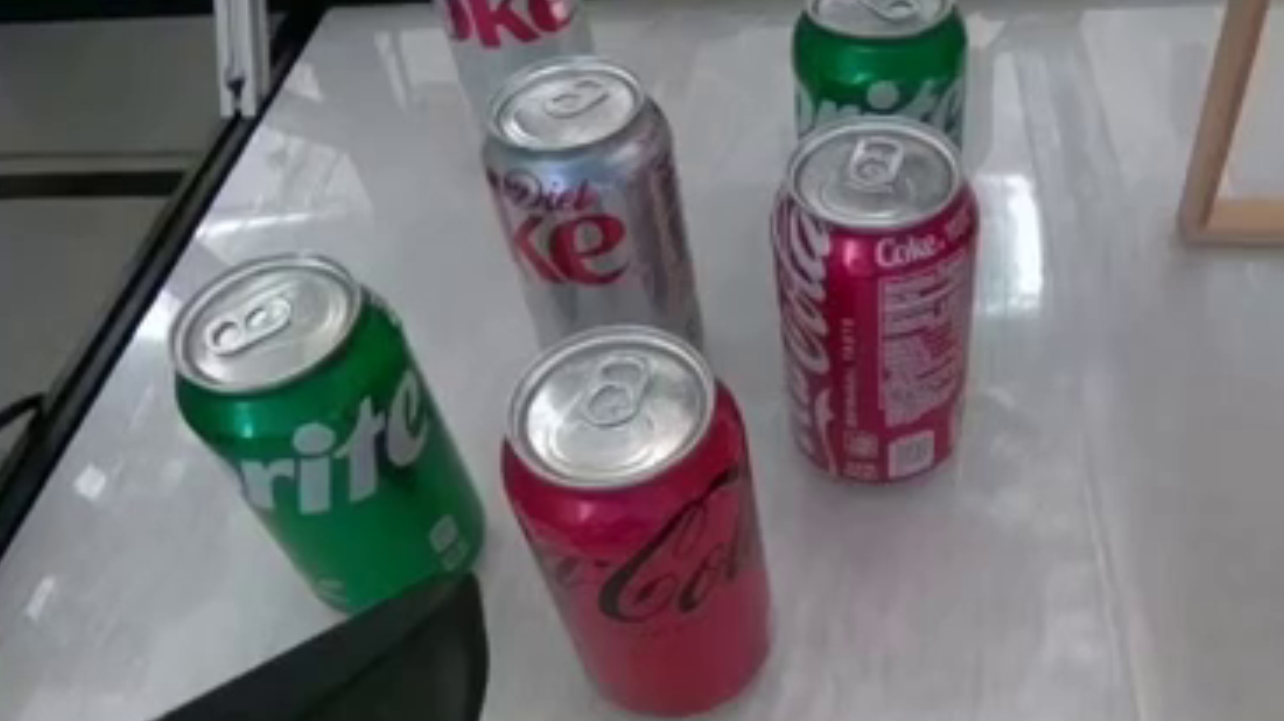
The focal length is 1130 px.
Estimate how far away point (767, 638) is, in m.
0.373
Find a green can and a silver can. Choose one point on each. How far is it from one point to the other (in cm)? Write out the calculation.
Green can: at (299, 390), depth ≈ 31.1 cm
Silver can: at (579, 166), depth ≈ 36.8 cm
Gap across the image ≈ 10.1 cm
Depth gap = 36.8 - 31.1 = 5.7 cm
Total distance = √(gap across the image² + depth gap²) = √(10.1² + 5.7²) = 11.6 cm
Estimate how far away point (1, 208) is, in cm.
204.1
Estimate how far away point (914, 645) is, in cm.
38.2
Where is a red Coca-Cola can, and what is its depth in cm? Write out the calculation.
Location: (628, 432)
Edges: (531, 538), (752, 503)
Size in the image = √((752 - 531)² + (538 - 503)²) = 224 px
True size ≈ 5.9 cm
Distance = focal length × true size / size in the image = 1130 × 5.9 / 224 = 29.8 cm
